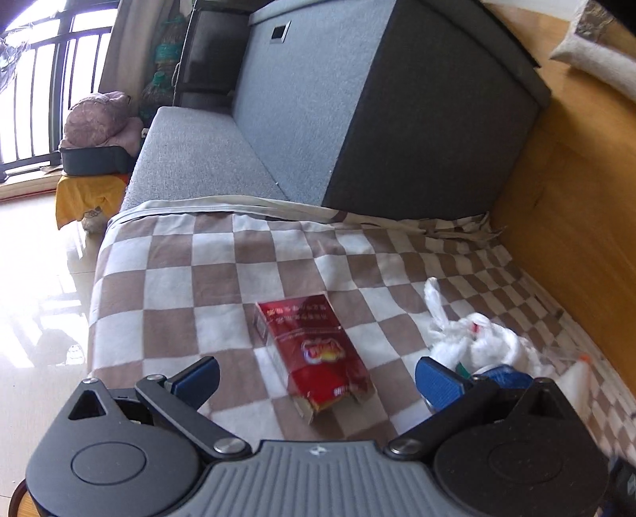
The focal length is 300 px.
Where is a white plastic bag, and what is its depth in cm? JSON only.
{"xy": [473, 341], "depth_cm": 21.2}
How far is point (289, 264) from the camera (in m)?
0.268
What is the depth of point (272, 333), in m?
0.187
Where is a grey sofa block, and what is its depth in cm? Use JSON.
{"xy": [387, 108], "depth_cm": 27.0}
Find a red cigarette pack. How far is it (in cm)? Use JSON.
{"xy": [318, 365], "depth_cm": 17.6}
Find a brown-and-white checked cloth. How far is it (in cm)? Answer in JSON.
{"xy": [182, 278], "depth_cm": 21.2}
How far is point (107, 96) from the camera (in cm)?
74.0
